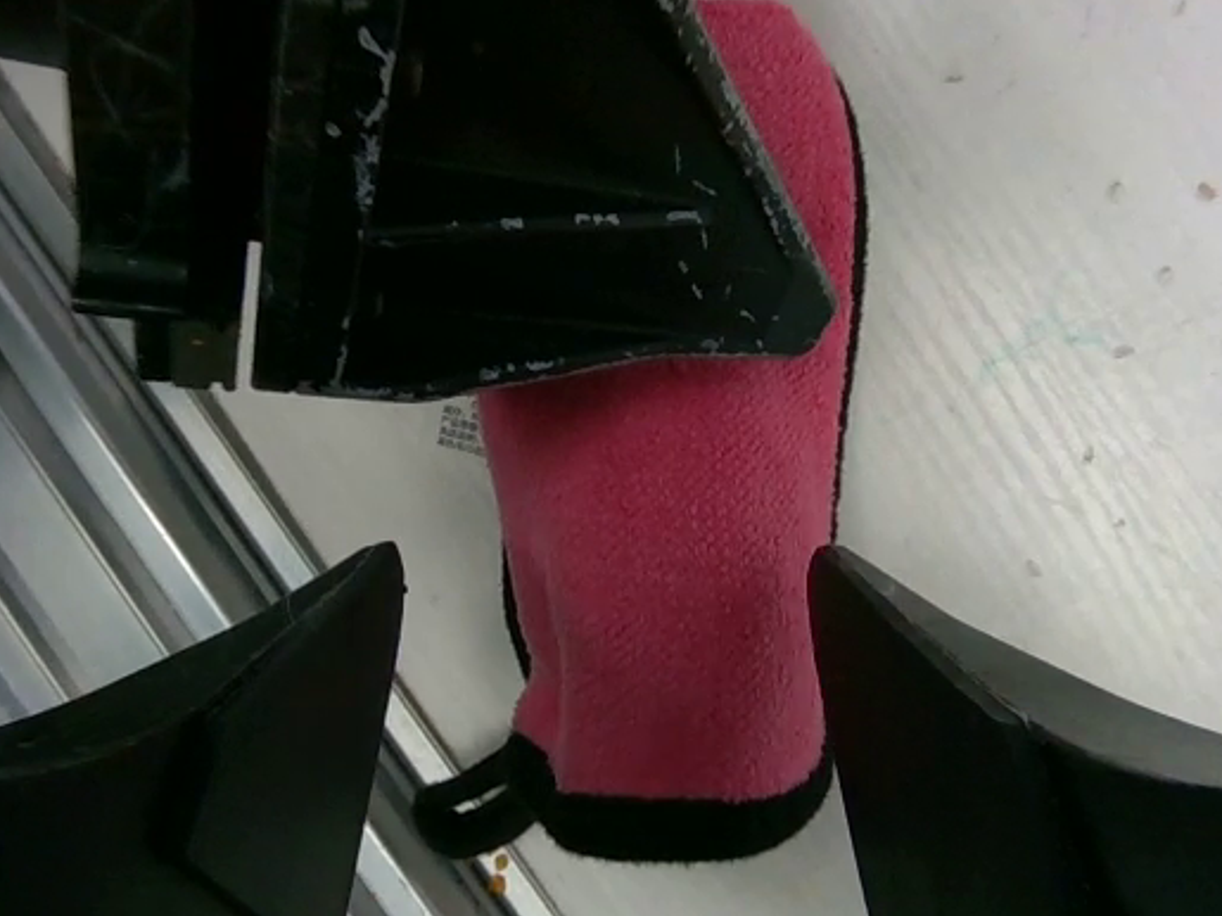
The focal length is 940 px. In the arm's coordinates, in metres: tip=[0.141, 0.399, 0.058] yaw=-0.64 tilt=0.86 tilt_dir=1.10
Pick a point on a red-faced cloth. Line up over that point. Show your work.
Red-faced cloth: pixel (670, 490)
Where the gripper would land: (610, 563)
Error right in the image ~ 0.010 m
Error up in the image ~ 0.013 m
Image right, in the arm's axes = (cos(yaw), sin(yaw)) = (cos(-0.64), sin(-0.64)) = (0.802, -0.597)
Image up, in the arm's axes = (-sin(yaw), cos(yaw)) = (0.597, 0.802)
Move = error right * image right + error up * image up = 0.010 * (0.802, -0.597) + 0.013 * (0.597, 0.802) = (0.016, 0.004) m
New position = tip + move = (0.141, 0.399) + (0.016, 0.004) = (0.157, 0.403) m
Distance to move = sqrt(0.016**2 + 0.004**2) = 0.016 m
Already lined up (within 0.02 m)? 0.016 < 0.02, so yes
